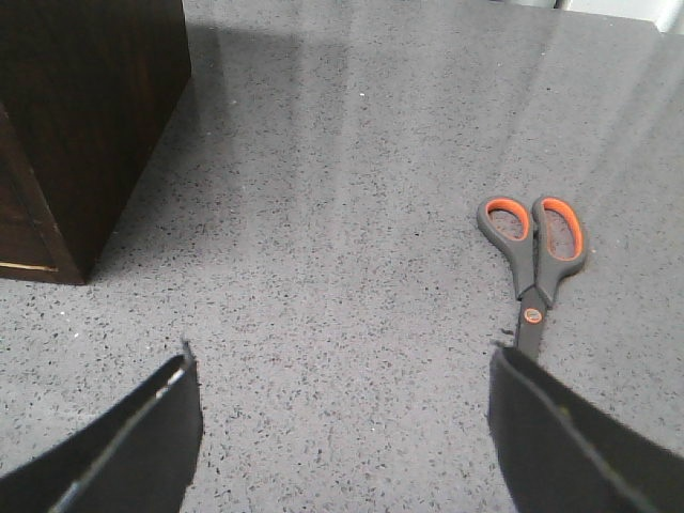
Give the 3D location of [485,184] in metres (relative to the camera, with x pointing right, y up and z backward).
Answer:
(0.112, 0.049, -0.421)

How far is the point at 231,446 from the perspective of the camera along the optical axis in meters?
0.269

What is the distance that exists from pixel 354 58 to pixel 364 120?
0.342ft

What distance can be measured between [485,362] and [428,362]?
3.5 centimetres

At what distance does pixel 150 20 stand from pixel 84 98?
112 millimetres

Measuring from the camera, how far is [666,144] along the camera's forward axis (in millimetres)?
479

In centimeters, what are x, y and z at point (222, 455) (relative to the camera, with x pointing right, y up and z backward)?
(-6.2, -10.6, -26.5)

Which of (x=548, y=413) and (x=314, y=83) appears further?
(x=314, y=83)

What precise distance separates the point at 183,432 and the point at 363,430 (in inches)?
7.58

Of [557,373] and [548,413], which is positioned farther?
[557,373]

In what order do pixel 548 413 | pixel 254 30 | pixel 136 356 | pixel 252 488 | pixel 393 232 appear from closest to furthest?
1. pixel 548 413
2. pixel 252 488
3. pixel 136 356
4. pixel 393 232
5. pixel 254 30

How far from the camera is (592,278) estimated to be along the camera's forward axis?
36.5 cm

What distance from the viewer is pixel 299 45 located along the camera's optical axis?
540 mm

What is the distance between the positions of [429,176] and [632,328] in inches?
7.06

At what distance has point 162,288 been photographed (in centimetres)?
32.8

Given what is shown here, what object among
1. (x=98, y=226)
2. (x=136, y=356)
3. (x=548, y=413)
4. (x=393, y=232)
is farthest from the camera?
(x=393, y=232)

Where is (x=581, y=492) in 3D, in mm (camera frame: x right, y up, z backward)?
(34, -36, -77)

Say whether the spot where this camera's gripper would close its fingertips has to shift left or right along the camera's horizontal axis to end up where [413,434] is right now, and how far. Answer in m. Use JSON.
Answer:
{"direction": "right", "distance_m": 0.035}

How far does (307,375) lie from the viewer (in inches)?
11.72

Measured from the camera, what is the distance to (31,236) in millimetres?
291

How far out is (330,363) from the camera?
0.304m

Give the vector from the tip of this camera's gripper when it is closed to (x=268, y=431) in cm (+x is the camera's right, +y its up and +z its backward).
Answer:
(-4.1, -6.6, -15.8)

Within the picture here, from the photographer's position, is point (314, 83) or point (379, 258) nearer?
point (379, 258)

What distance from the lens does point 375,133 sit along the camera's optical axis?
0.453m

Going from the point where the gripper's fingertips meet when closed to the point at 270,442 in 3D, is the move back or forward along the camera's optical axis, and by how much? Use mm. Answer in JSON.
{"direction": "forward", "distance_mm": 154}

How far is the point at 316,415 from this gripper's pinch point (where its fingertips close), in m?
0.177

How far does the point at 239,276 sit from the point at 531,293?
190 millimetres
